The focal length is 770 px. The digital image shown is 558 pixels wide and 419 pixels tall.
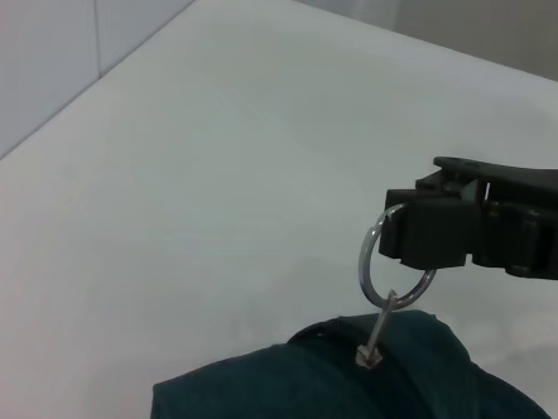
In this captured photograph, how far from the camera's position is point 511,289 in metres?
0.53

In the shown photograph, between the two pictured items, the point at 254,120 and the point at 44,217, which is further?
the point at 254,120

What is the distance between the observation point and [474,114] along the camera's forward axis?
0.67m

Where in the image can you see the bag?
(318,418)

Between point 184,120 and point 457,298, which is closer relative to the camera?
point 457,298

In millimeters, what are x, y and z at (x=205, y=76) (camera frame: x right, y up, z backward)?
(-64, 116, -668)

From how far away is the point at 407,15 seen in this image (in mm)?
1492

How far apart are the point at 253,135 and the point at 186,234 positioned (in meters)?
0.12

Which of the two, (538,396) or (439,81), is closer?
(538,396)

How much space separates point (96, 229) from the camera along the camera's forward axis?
523mm

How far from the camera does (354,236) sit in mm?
547

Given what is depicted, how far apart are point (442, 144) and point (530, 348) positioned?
0.670 feet

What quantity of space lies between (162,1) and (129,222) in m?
0.25

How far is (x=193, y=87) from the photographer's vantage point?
653 millimetres

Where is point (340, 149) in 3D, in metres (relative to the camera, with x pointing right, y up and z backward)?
(0.049, 0.048, -0.617)

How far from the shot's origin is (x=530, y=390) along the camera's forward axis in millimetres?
470

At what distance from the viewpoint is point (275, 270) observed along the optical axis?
1.690ft

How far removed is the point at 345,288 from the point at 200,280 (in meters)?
0.10
